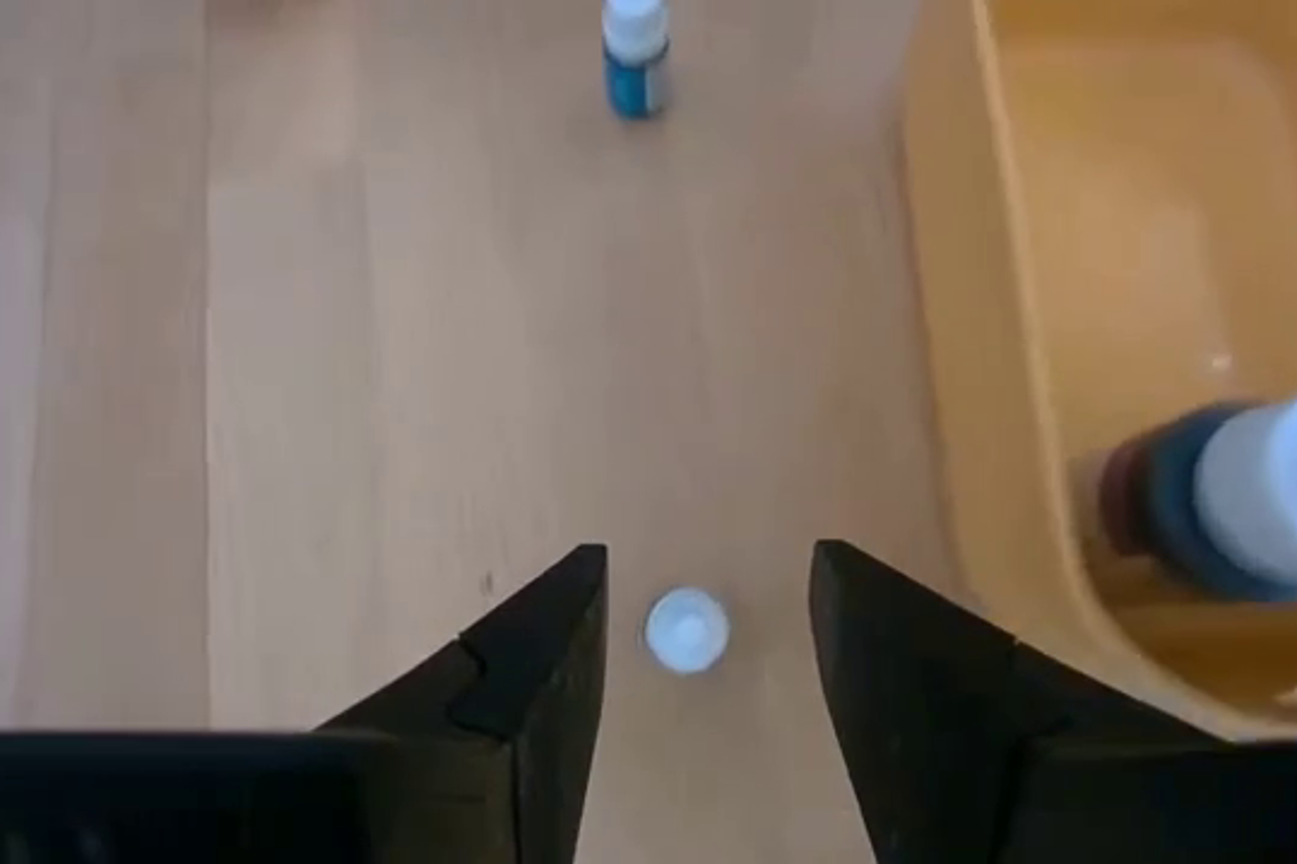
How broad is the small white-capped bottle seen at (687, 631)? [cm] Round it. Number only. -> 2
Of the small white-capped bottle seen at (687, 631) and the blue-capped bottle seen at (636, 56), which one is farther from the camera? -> blue-capped bottle
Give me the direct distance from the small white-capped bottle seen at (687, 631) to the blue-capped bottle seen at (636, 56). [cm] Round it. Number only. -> 15
